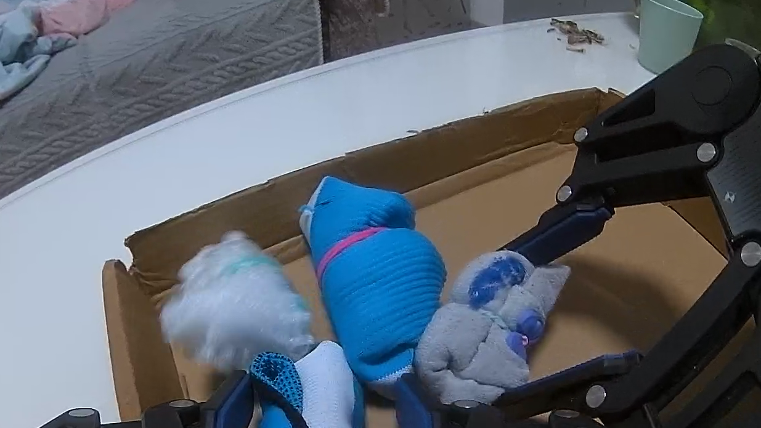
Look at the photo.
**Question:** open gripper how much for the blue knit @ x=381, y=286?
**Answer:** 4.9 cm.

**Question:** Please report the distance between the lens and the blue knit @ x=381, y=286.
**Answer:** 17.1 cm.

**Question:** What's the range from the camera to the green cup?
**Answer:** 31.7 cm.

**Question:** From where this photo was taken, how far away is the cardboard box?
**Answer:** 26.1 cm.

